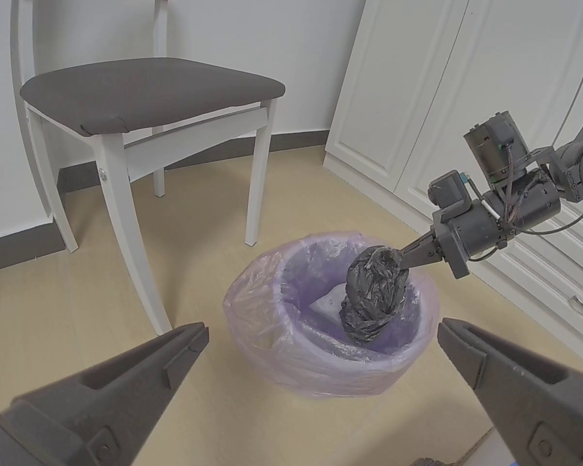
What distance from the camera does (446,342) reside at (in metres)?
0.08

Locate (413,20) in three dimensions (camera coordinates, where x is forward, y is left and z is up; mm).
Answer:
(599, -399, 708)

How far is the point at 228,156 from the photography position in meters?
1.05

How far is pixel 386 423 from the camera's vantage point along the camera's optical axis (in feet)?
1.33

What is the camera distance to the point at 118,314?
0.48 meters

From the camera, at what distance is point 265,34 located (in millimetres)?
779

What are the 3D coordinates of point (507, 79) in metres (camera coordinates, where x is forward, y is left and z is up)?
(0.472, -0.612, 0.426)

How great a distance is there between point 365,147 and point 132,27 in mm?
927

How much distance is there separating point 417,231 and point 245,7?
105.3cm

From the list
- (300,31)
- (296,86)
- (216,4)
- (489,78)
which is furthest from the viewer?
(296,86)

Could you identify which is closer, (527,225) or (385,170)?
(527,225)

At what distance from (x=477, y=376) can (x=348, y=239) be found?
37.0cm

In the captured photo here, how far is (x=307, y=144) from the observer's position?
4.323 feet

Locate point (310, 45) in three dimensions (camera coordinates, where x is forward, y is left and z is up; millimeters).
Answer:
(915, -68, 819)

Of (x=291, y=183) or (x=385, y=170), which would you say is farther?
(x=291, y=183)

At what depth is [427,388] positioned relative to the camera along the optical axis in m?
0.46

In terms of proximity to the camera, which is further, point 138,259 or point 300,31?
point 300,31

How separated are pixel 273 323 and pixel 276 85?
1.286ft

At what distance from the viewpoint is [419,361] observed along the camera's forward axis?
1.691 ft

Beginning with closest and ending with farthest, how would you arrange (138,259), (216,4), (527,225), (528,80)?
(527,225) < (138,259) < (528,80) < (216,4)

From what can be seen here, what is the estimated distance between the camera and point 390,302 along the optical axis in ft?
0.94

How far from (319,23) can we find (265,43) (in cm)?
29.0

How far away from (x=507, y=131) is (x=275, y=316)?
1.065 feet
